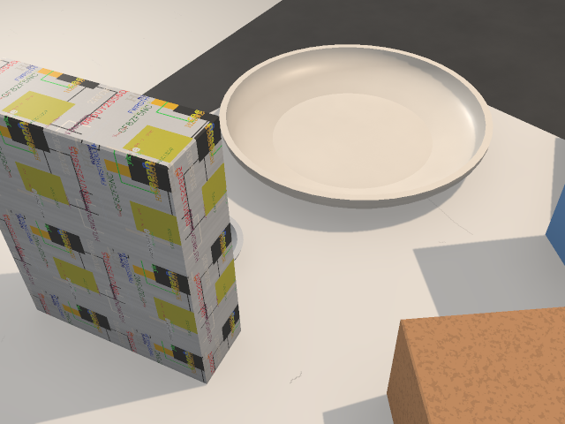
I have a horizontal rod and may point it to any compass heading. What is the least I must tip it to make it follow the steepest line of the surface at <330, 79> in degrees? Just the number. 21
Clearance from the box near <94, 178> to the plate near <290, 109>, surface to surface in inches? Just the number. 3.5
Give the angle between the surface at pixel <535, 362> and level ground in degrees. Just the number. 0
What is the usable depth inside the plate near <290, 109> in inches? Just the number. 0.9
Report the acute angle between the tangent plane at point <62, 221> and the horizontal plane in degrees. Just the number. 90
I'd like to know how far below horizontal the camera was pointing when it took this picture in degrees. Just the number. 43
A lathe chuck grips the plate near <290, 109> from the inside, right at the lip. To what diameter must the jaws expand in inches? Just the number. 7.0
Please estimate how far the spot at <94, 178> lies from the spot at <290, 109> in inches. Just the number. 10.2
